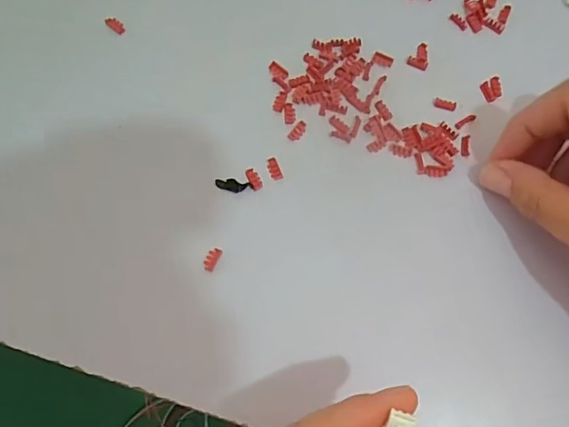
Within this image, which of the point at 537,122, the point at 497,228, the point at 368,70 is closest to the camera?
the point at 537,122

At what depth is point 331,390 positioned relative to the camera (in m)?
0.21

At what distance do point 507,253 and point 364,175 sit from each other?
7.6cm

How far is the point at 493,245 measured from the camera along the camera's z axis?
9.26 inches

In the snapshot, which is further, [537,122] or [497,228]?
[497,228]

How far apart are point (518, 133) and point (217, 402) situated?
0.575 ft

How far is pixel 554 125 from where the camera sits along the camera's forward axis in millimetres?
210

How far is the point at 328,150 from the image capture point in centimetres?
24.8

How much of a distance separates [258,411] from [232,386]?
0.01 m

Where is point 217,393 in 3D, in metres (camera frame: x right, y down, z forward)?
(-0.028, 0.076, 0.213)

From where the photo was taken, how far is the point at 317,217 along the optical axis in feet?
0.78

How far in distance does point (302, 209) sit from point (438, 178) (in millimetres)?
68

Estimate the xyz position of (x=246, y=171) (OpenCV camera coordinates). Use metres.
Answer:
(-0.018, -0.020, 0.241)

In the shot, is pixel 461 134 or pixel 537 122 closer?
pixel 537 122

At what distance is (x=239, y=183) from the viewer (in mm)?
238

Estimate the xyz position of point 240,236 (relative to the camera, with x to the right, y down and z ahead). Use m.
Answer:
(-0.020, 0.010, 0.233)

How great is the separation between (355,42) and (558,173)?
4.67 inches

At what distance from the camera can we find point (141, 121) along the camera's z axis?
0.26m

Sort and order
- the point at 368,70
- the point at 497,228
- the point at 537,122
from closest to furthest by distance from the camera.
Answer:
the point at 537,122
the point at 497,228
the point at 368,70

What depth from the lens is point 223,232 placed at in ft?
0.76

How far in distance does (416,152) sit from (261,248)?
89 millimetres

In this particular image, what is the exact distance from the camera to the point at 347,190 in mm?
244
